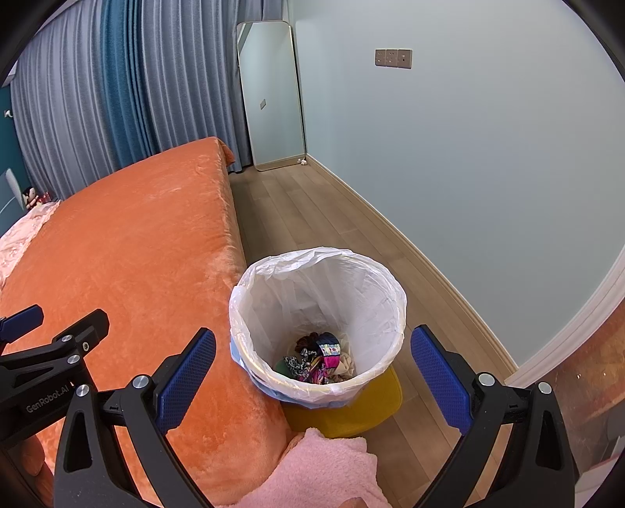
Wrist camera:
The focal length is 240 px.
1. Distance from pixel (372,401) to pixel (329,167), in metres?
approx. 1.677 metres
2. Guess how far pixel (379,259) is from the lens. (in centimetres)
approx. 117.9 centimetres
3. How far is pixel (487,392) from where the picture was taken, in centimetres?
approx. 5.6 centimetres
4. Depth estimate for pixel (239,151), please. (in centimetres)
approx. 193.5 centimetres
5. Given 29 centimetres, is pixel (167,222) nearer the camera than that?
nope
